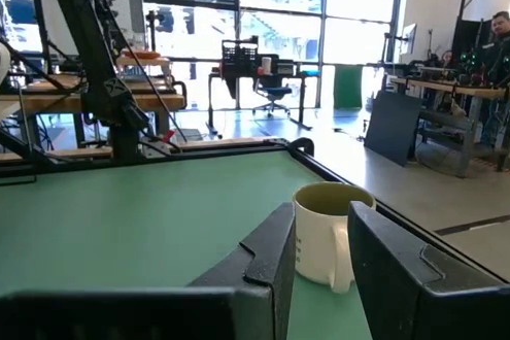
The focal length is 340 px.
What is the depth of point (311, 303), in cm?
33.4
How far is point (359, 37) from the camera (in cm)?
478.7
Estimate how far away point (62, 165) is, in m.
0.638
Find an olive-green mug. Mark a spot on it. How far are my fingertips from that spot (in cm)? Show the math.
Where the fingertips would meet: pixel (329, 223), depth ≈ 10.9 cm
Olive-green mug: pixel (329, 232), depth ≈ 35.0 cm
Forward = object depth − fingertip depth = 35.0 − 10.9 = 24.1 cm
Right of the fingertips ≈ 2.3 cm
Down from the fingertips ≈ 5.1 cm
Total distance = √(forward² + right² + down²) = √(24.1² + 2.3² + 5.1²) = 24.7 cm
